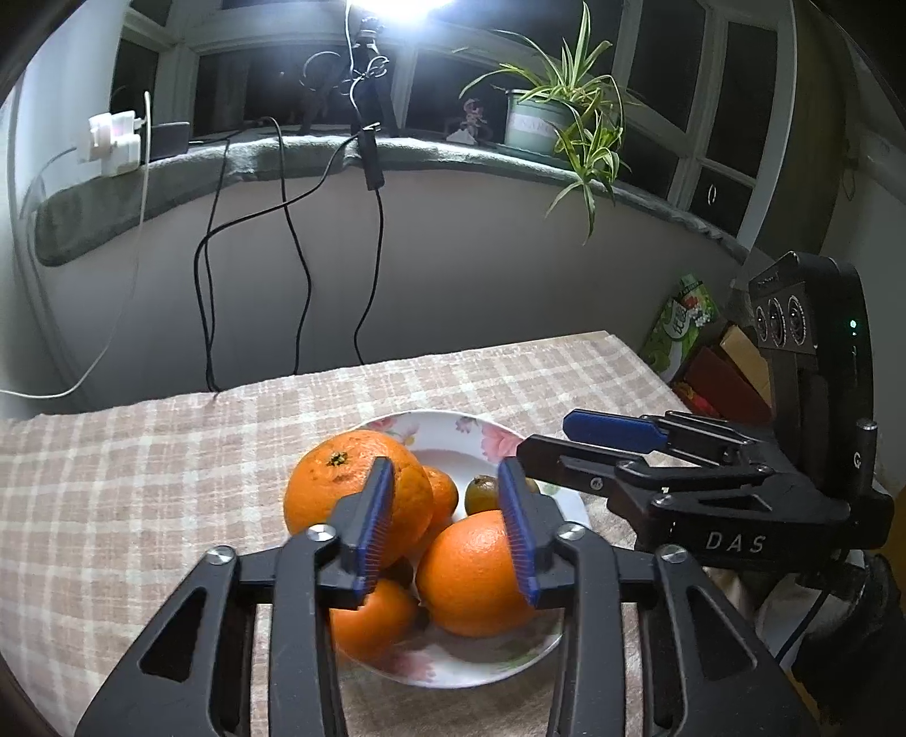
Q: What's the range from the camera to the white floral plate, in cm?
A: 24.2
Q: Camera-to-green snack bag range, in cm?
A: 67.4
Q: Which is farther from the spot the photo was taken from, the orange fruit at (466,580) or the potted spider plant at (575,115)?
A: potted spider plant
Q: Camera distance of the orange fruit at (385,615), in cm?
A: 11.9
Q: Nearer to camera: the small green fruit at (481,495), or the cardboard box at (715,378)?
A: small green fruit
